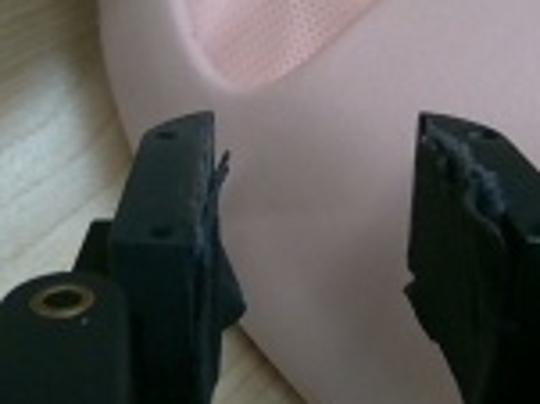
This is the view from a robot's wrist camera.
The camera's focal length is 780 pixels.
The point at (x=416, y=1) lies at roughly 13.6 cm from the camera.
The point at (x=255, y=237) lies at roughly 14.3 cm from the camera.
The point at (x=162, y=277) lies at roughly 7.6 cm from the camera.
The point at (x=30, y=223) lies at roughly 15.5 cm from the camera.
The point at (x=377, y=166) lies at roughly 13.0 cm from the camera.
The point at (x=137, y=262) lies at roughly 7.5 cm from the camera.
